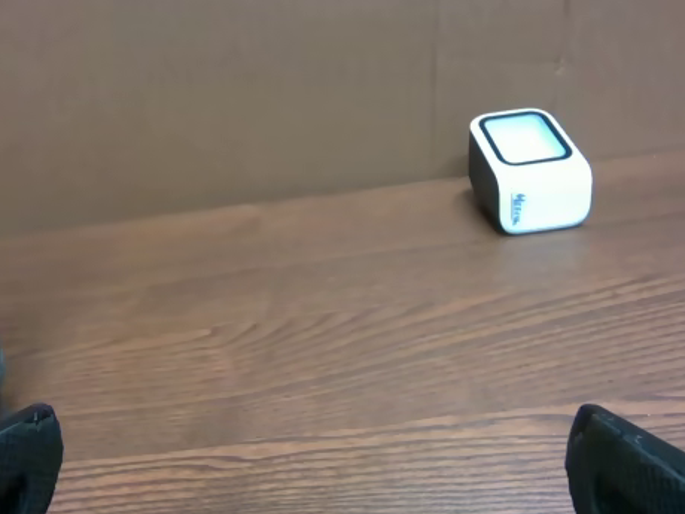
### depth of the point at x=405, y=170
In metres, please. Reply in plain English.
The distance between the lens and the point at x=405, y=170 is 0.627 m.

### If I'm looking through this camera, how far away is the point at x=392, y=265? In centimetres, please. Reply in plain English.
Measured from the camera, the point at x=392, y=265 is 46.0 cm away.

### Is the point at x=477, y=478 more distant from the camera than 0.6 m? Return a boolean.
false

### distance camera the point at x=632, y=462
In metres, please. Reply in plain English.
Seen from the camera, the point at x=632, y=462 lies at a depth of 0.075 m.

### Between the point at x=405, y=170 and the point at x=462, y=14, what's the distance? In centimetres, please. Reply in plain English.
The estimated distance from the point at x=462, y=14 to the point at x=405, y=170 is 18.6 cm.

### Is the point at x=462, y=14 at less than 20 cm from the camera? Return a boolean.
false

